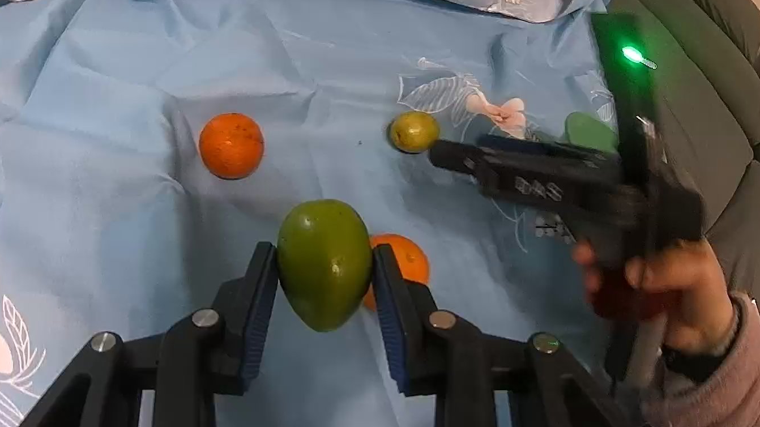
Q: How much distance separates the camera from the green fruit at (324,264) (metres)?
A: 0.105 metres
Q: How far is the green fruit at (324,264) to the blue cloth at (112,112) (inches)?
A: 7.0 inches
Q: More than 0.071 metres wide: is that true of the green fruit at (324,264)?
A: nope
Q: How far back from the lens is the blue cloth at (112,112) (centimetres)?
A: 19.3 centimetres
